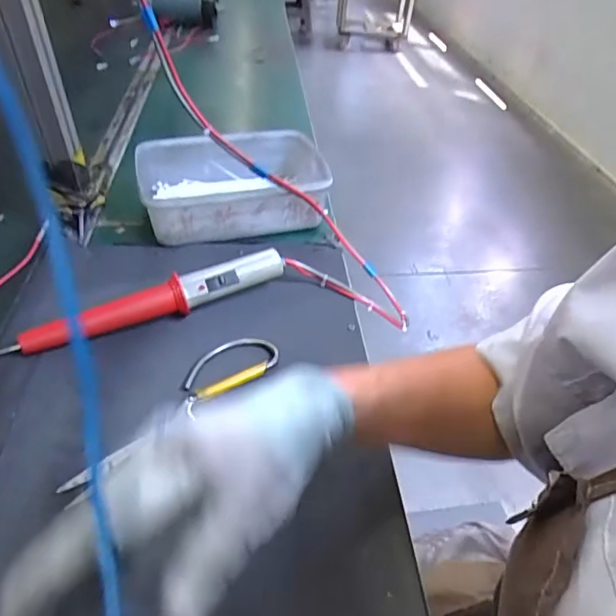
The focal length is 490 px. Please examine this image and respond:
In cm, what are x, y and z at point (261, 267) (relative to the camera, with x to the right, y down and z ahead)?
(-4.7, -4.1, 49.8)

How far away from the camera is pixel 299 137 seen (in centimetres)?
67.4

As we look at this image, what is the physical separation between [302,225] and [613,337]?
445 mm

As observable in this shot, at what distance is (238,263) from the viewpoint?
49.1 cm

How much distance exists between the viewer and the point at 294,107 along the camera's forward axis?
1325 millimetres

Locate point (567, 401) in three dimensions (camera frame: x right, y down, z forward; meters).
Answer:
(0.129, 0.047, 0.245)

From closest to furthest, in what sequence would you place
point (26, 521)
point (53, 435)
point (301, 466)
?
point (301, 466) < point (26, 521) < point (53, 435)

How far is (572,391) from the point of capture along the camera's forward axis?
240mm

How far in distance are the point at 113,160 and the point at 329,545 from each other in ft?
2.079

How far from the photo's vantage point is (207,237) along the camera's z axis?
579 mm

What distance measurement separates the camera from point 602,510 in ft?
0.596

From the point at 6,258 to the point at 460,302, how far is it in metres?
1.328

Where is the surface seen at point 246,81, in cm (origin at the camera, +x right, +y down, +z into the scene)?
(-15.2, -55.7, 121.6)

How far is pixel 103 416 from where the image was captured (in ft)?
1.330

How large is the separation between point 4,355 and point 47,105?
0.853 feet

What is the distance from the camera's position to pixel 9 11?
45.2cm

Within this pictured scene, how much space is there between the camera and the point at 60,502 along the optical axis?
0.345m

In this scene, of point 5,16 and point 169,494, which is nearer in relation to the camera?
point 169,494

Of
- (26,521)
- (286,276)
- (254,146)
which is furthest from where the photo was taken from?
(254,146)

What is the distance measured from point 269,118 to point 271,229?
0.847 meters

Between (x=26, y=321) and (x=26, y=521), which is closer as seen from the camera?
(x=26, y=521)

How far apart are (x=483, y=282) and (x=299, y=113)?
32.67 inches

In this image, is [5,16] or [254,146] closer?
[5,16]
